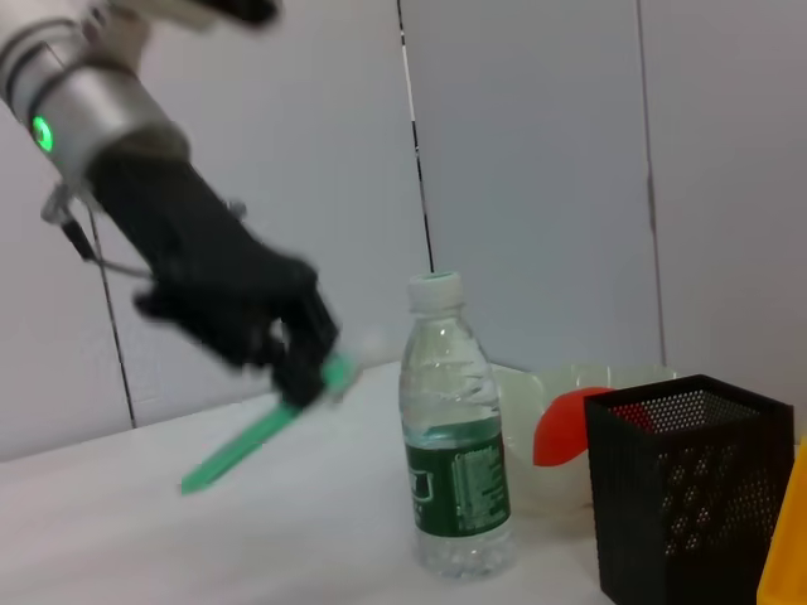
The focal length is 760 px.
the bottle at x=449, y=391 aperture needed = 57mm
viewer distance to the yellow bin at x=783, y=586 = 289mm
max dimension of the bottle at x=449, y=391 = 176mm
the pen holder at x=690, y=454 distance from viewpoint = 341mm
